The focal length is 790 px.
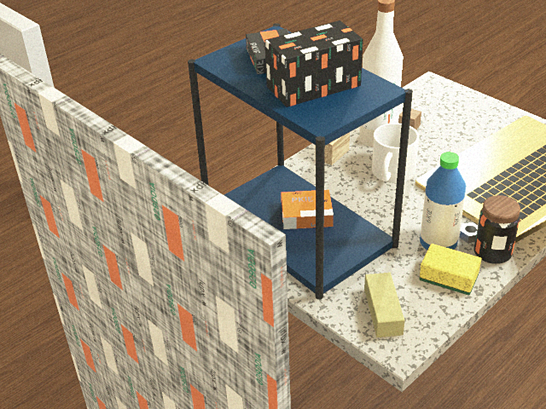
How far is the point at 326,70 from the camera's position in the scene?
114.2 centimetres

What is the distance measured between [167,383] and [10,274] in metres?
1.590

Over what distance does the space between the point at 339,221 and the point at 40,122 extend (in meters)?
0.597

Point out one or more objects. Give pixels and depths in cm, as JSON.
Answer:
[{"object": "bottle", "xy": [444, 204], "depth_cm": 128.4}, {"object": "sponge", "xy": [450, 269], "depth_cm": 126.7}, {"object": "box", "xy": [313, 63], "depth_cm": 112.5}, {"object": "mug", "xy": [389, 155], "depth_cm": 145.6}]

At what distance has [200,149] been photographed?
4.485 ft

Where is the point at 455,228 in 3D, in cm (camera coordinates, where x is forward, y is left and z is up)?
(132.4, -30.4, -4.1)

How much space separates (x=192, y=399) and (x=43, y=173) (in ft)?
1.192

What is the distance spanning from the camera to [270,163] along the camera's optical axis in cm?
295.2

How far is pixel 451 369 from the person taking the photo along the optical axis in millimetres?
2184

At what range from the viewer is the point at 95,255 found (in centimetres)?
106.6

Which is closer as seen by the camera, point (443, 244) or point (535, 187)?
point (443, 244)

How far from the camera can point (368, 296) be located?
125.1cm

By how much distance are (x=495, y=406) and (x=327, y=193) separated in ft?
3.259

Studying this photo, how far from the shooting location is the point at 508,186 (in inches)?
57.89

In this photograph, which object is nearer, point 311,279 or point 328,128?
point 328,128

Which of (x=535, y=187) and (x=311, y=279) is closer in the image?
(x=311, y=279)

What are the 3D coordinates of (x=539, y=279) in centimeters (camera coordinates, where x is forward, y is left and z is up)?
(243.9, -82.1, -23.2)

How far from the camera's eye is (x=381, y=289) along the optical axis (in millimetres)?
1244
